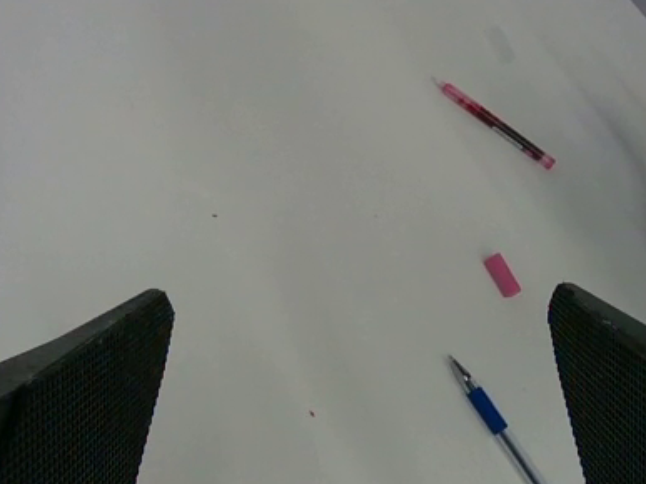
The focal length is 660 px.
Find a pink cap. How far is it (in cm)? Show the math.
Location: (498, 267)
Opposite edges: (491, 257), (513, 295)
Size in the image = √((513 - 491)² + (295 - 257)²) = 44 px
Physical size ≈ 3.0 cm
Depth = focal length × physical size / size in the image = 660 × 3.0 / 44 = 45.0 cm
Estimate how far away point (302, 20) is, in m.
0.543
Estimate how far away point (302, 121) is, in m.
0.483
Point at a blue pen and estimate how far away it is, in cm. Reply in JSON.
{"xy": [473, 391], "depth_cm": 40.2}
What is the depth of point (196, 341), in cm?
36.7
